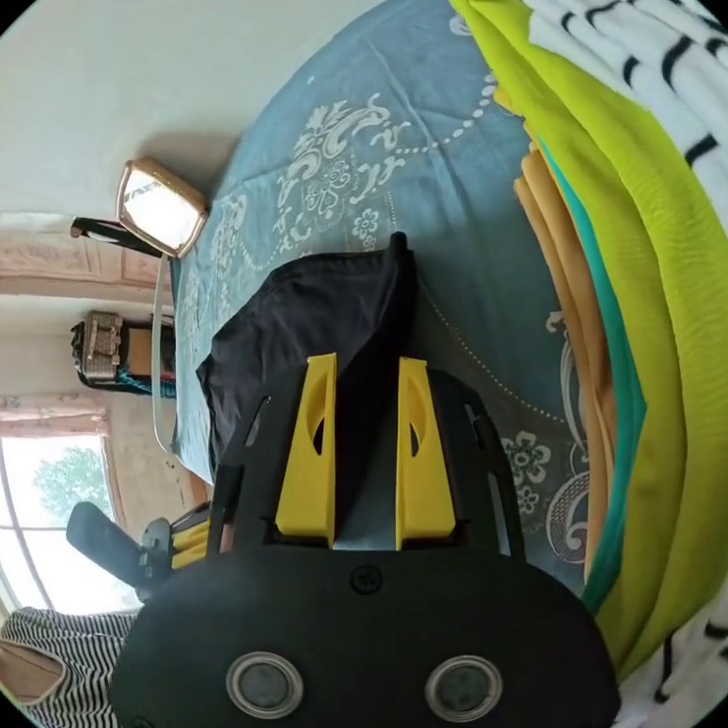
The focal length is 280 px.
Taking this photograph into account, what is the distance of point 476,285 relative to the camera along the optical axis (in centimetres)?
20.6

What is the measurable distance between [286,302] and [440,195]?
9.59 inches

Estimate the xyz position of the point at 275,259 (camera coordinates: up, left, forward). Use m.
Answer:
(0.179, 0.153, 0.445)

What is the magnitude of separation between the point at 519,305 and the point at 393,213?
0.548 feet

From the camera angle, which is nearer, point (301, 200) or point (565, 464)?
point (565, 464)

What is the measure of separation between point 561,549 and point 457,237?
0.264 meters

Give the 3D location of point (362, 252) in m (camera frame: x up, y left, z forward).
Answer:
(0.119, 0.003, 0.282)

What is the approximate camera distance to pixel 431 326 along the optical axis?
23.4cm

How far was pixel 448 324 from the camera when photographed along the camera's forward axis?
0.223m

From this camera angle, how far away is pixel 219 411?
561 mm

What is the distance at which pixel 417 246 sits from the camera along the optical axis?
0.247 meters

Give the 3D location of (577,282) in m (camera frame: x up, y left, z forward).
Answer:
(0.050, -0.129, 0.134)

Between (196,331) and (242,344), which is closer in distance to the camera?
(242,344)

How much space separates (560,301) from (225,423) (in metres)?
0.594

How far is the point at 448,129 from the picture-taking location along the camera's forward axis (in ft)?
0.722

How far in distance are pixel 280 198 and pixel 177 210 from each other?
69.4 cm

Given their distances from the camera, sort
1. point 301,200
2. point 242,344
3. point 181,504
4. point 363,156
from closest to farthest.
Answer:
point 363,156
point 301,200
point 242,344
point 181,504

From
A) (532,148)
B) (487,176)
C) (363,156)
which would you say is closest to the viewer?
(532,148)

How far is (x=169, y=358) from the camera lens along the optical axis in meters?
2.219

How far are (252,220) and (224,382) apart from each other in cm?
35.5

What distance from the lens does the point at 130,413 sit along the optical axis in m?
2.414

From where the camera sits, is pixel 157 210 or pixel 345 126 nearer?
pixel 345 126

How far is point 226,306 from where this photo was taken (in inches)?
24.06
